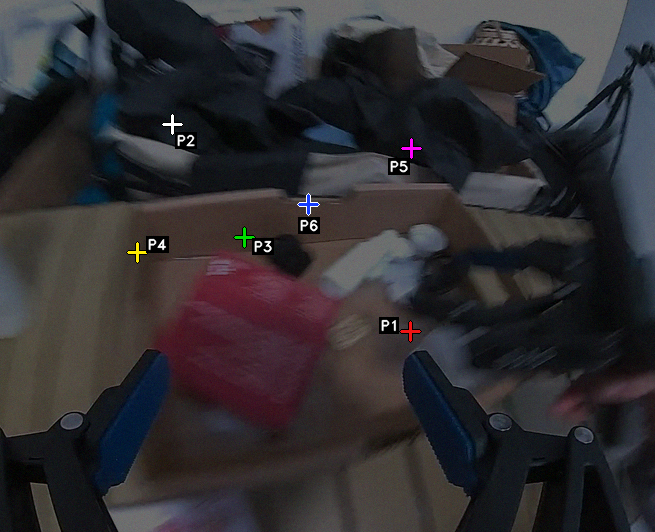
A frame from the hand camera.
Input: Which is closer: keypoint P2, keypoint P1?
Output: Keypoint P1
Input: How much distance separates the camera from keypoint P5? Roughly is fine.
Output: 42 cm
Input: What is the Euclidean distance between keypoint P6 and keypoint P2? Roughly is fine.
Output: 28 cm
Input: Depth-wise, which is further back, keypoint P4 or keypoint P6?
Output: Keypoint P6
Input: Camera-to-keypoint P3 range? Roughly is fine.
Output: 28 cm
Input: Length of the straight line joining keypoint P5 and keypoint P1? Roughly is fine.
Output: 25 cm
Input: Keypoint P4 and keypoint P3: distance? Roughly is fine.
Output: 9 cm
